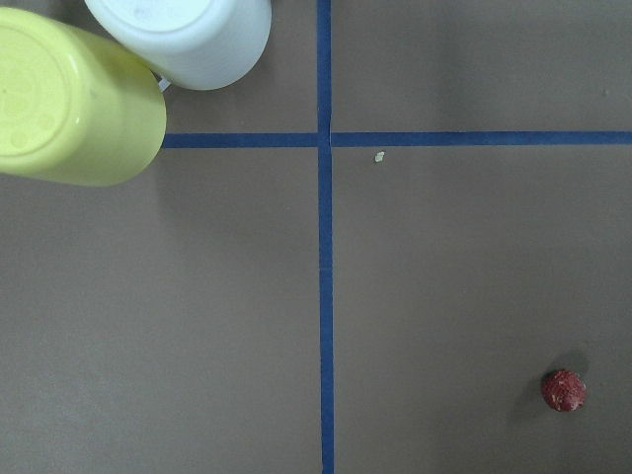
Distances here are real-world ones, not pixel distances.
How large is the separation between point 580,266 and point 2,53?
37.5 cm

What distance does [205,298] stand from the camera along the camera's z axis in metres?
0.333

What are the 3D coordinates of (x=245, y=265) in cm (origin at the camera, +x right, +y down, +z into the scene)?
(-5.1, 1.8, 33.1)

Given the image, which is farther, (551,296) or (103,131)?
(551,296)

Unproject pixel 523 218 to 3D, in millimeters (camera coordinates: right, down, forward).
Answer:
(154, -16, 342)

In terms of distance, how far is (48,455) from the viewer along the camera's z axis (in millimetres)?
342

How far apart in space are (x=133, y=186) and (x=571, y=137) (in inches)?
12.39

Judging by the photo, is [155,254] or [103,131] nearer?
[103,131]

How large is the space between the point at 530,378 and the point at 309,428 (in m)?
0.178

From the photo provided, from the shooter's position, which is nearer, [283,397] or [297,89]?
[297,89]

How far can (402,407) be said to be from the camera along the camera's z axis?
0.358 metres

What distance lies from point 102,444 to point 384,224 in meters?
0.267

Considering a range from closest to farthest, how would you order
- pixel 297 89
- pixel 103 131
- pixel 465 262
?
pixel 103 131, pixel 297 89, pixel 465 262

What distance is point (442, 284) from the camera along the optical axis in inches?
13.57

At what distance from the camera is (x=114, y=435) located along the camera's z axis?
34.3 centimetres

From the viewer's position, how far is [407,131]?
0.325 metres

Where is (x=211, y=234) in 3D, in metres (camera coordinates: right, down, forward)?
(-0.074, -0.004, 0.326)

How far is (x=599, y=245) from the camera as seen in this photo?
1.147 feet

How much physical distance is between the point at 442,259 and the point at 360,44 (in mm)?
163

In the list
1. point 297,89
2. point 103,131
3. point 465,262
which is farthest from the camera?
point 465,262

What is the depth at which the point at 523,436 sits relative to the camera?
0.370 metres

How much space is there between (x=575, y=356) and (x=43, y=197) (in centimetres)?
41.2

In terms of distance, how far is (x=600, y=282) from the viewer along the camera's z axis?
35.5 centimetres
